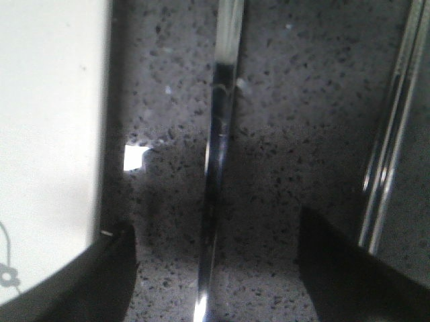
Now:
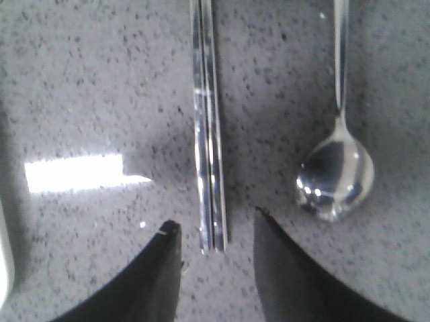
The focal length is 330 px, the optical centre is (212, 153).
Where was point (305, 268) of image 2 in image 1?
on the gripper
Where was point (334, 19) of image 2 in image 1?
out of view
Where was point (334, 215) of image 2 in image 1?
out of view
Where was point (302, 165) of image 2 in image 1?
out of view
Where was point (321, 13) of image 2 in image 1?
out of view
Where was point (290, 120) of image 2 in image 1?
out of view
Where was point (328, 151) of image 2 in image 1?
out of view
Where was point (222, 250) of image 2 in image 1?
out of view
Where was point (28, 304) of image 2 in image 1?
out of view
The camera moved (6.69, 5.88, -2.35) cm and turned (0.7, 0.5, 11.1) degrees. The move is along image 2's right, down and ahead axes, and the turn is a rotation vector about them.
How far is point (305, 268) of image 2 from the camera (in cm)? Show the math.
Match in image 1: it moves with the camera, so can't triangulate
Estimated depth ≈ 8.0 cm
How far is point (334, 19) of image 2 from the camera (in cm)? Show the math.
Match in image 1: out of view, so can't triangulate
Estimated depth ≈ 15.2 cm
